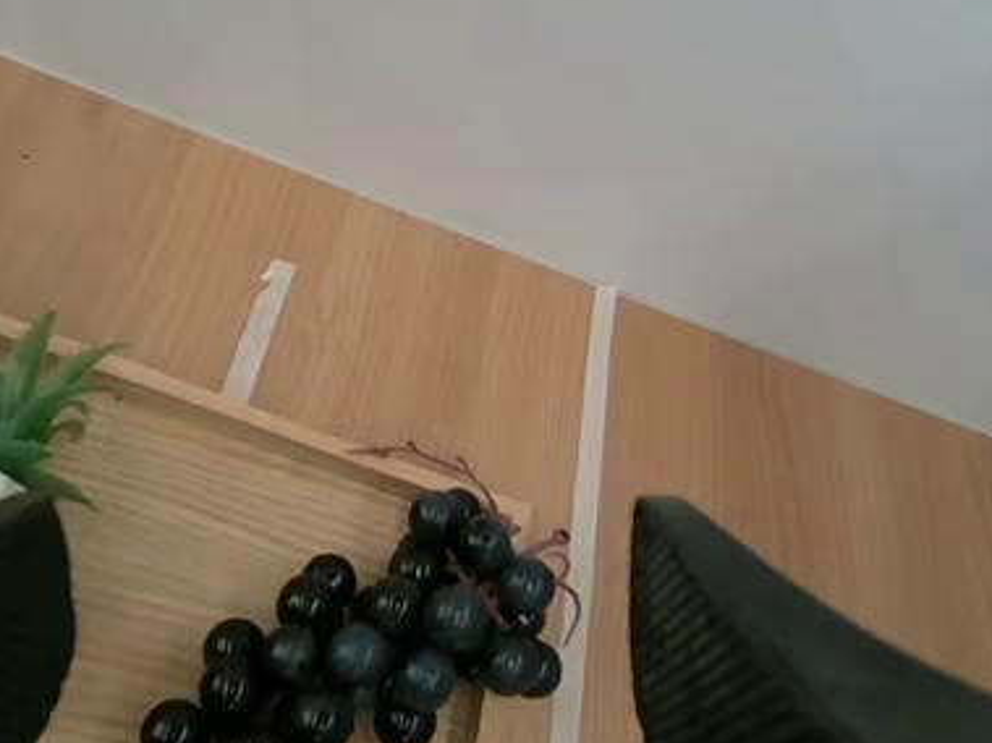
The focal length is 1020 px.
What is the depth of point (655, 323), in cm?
54.6
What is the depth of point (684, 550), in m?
0.098
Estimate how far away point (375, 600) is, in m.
0.346
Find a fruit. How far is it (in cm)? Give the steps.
Pixel: (176, 733)
Opposite edges: (140, 735), (205, 735)
Apparent span = 205 - 140 = 65 px
True span ≈ 2.0 cm
Depth = focal length · true span / apparent span = 1020 · 2.0 / 65 = 31.4 cm
